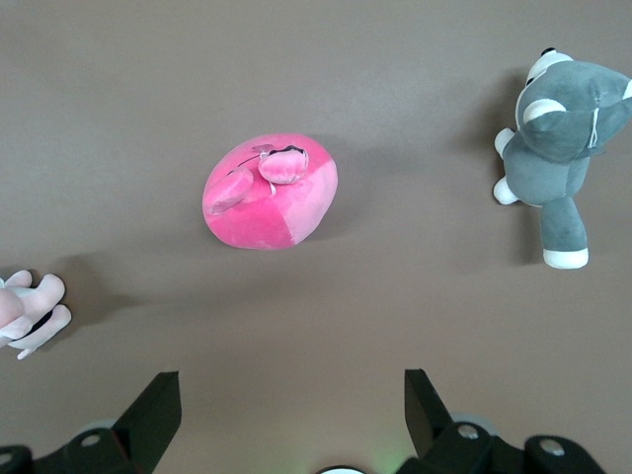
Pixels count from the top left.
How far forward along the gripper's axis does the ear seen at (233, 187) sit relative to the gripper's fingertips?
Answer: 24.1 cm
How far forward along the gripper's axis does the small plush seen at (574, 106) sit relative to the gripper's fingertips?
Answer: 26.2 cm
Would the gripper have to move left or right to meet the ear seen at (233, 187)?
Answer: Left
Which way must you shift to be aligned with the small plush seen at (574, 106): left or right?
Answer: Right
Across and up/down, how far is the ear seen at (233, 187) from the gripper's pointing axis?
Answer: Left by 7.4 cm, then up by 8.5 cm
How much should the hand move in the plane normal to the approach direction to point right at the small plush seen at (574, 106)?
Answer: Right by 28.8 cm, then up by 17.3 cm
